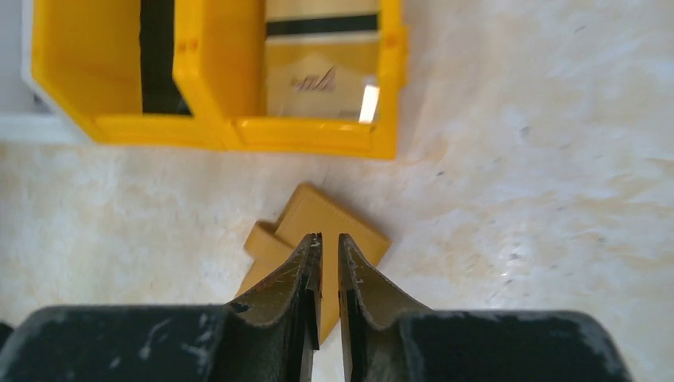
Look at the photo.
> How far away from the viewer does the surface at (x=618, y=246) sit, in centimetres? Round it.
21
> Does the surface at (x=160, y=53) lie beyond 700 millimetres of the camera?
nope
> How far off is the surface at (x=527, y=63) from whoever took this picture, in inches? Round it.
9
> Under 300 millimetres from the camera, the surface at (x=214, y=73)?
yep
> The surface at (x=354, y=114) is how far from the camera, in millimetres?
241
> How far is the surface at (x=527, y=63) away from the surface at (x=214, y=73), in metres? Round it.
0.20
